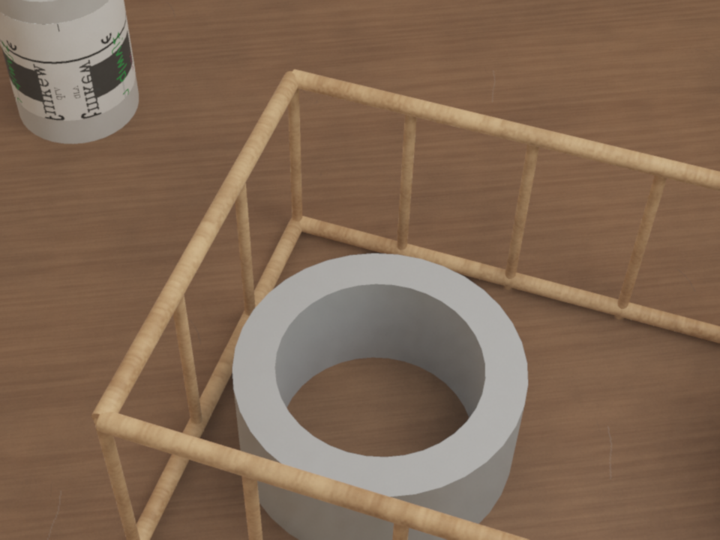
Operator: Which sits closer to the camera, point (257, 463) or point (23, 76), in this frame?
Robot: Point (257, 463).
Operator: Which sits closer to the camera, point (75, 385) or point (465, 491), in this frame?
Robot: Point (465, 491).
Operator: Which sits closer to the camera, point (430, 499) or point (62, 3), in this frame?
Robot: Point (430, 499).
